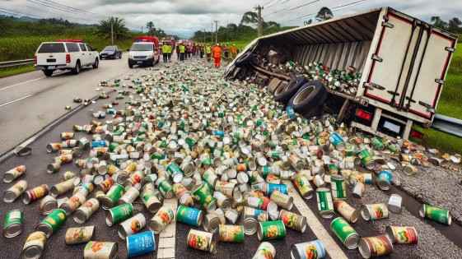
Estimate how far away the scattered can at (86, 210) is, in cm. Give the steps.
Endpoints: (97, 199), (75, 221)
Physical size ≈ 33.0 cm
Size in the image = √((97 − 75)² + (221 − 199)²) = 31 px
Focal length ≈ 290 px
Distance from the camera = focal length × physical size / size in the image = 290 × 33.0 / 31 = 308.7 cm
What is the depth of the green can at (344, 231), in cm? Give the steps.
Endpoints: (333, 219), (357, 247)
Physical size ≈ 34.9 cm
Size in the image = √((357 − 333)² + (247 − 219)²) = 37 px
Distance from the camera = focal length × physical size / size in the image = 290 × 34.9 / 37 = 273.5 cm
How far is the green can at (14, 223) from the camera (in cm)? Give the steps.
Endpoints: (15, 209), (10, 238)
Physical size ≈ 27.8 cm
Size in the image = √((15 − 10)² + (238 − 209)²) = 29 px
Distance from the camera = focal length × physical size / size in the image = 290 × 27.8 / 29 = 278.0 cm
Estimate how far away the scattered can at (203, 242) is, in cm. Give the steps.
Endpoints: (186, 237), (215, 243)
Physical size ≈ 26.6 cm
Size in the image = √((215 − 186)² + (243 − 237)²) = 30 px
Distance from the camera = focal length × physical size / size in the image = 290 × 26.6 / 30 = 257.1 cm
